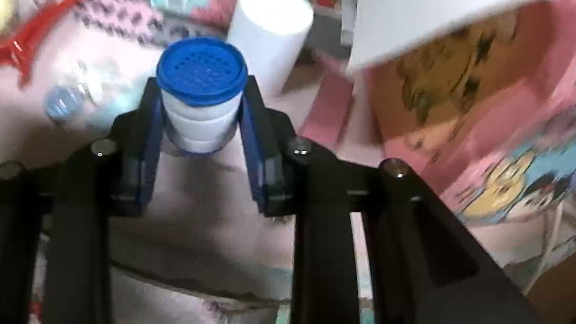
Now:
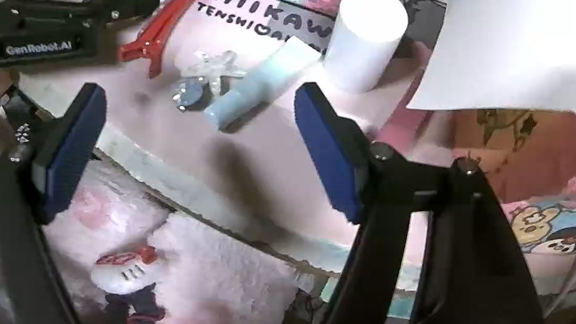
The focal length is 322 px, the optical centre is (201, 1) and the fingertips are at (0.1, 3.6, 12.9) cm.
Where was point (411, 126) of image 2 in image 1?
[333, 125]
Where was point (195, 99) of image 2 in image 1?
[71, 109]
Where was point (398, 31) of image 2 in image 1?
[305, 22]
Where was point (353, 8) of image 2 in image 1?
out of view
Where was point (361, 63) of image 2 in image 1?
[266, 61]
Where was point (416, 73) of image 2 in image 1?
[322, 78]
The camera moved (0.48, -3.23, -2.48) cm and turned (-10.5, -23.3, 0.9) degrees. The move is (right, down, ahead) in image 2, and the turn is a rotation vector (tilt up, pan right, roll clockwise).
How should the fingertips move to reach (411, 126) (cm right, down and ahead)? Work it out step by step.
Match in image 1: (333, 125)
Lens distortion: too large to triangulate
Estimated depth: about 13.6 cm
Right of the camera: about 11.3 cm
Down from the camera: about 6.7 cm
From the fingertips = (right, down, depth) - fingertips = (11.3, 6.7, 13.6) - (0.1, 3.6, 12.9) = (11.2, 3.1, 0.7) cm
Between the fingers? no
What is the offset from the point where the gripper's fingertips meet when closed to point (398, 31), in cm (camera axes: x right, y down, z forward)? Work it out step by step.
Match in image 1: (305, 22)
Lens distortion: too large to triangulate
Estimated depth: about 14.3 cm
Right of the camera: about 10.2 cm
Down from the camera: about 1.5 cm
From the fingertips = (right, down, depth) - fingertips = (10.2, 1.5, 14.3) - (0.1, 3.6, 12.9) = (10.1, -2.1, 1.4) cm
Between the fingers? no
